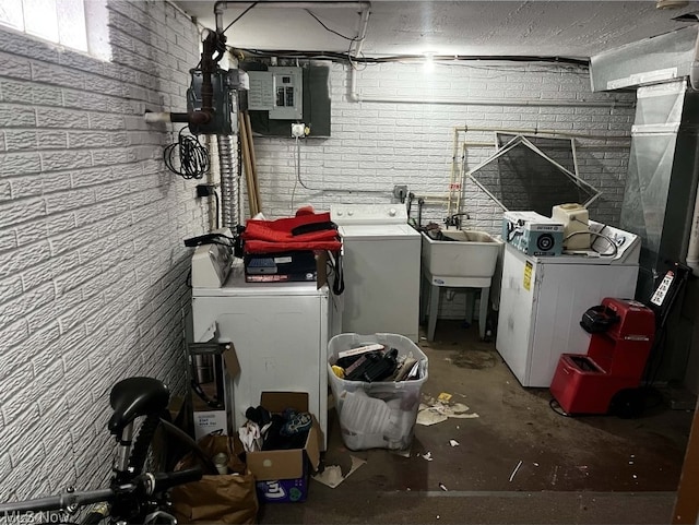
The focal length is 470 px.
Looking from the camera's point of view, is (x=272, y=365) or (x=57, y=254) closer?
(x=57, y=254)

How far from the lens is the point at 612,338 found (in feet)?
9.44

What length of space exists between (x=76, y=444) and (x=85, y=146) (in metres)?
0.99

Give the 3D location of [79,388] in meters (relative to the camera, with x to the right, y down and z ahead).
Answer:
(-0.88, 0.41, 1.53)

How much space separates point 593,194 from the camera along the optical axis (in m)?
4.09

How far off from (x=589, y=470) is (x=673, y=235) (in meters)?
1.67

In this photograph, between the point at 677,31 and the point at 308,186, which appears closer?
the point at 677,31

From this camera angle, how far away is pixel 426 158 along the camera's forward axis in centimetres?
425

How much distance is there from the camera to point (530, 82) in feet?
13.5

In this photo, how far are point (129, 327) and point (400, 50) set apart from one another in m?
2.96

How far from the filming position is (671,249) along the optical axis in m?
3.12

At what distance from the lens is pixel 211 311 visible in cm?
230

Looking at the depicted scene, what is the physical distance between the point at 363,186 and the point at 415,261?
3.41ft

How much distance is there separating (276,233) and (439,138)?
2.36 m

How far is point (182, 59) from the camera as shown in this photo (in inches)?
105

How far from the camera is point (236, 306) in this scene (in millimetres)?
2303

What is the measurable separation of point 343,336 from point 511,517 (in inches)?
51.5

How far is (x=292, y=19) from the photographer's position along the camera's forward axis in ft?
8.87

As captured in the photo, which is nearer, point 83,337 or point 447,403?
point 83,337

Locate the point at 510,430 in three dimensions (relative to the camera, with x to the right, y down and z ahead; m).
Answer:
(0.95, 0.99, 2.79)

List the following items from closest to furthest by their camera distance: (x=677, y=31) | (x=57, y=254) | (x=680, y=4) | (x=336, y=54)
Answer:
(x=57, y=254), (x=680, y=4), (x=677, y=31), (x=336, y=54)

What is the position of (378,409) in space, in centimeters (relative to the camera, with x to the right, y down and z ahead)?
(15, 78, 249)

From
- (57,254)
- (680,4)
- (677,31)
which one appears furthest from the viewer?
(677,31)
